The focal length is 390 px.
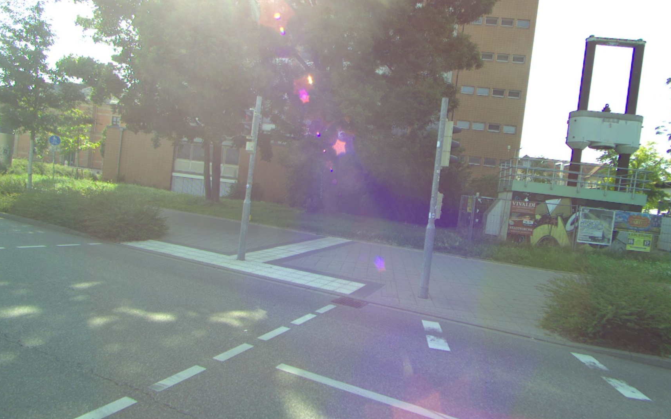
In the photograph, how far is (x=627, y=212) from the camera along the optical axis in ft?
44.0

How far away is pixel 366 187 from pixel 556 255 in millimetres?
11998

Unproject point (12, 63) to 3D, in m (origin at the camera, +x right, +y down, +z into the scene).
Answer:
(-9.24, -4.03, 11.31)

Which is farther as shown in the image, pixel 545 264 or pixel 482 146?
pixel 482 146

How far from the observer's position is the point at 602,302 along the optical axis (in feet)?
18.1

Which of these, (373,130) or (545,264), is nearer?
(545,264)

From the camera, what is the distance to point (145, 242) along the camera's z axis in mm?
9659

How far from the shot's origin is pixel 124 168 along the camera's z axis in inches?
1307

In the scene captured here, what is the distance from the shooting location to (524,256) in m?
12.2

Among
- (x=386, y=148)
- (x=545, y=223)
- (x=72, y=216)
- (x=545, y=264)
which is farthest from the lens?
(x=386, y=148)

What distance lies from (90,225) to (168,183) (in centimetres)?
2458

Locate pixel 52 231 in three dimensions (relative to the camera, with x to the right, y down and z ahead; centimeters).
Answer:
(-709, 53, 989)

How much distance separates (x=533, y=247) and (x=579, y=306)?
910cm

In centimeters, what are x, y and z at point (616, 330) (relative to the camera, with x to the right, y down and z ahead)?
(386, 159, 524)

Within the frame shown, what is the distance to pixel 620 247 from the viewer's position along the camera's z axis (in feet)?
46.8

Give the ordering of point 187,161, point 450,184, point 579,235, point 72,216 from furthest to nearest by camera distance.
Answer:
point 187,161, point 450,184, point 579,235, point 72,216

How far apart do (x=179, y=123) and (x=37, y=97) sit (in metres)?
6.81

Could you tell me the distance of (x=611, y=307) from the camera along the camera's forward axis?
17.5 ft

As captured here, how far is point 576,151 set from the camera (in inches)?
798

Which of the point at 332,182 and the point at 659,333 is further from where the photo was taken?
the point at 332,182

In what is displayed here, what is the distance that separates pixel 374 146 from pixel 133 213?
962 cm

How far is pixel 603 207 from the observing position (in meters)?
14.5

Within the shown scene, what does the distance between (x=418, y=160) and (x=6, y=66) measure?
14.0m
